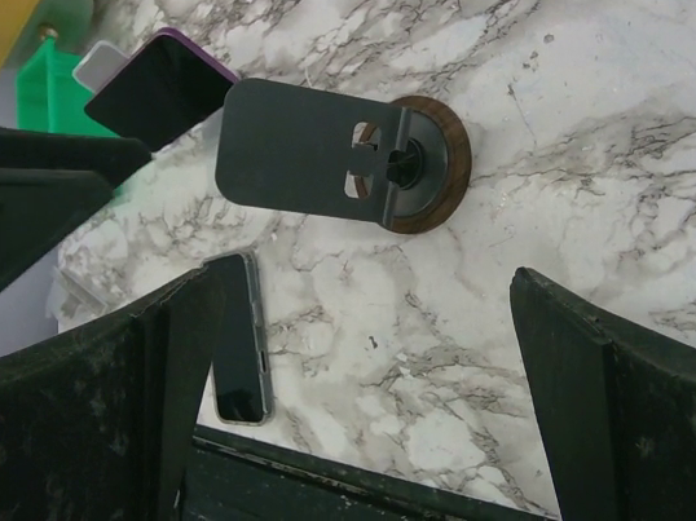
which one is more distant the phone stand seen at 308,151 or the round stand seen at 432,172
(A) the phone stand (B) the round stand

B

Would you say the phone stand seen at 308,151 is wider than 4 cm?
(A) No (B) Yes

B

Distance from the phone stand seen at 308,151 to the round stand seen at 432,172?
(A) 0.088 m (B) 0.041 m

A

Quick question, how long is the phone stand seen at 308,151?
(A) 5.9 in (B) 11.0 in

A

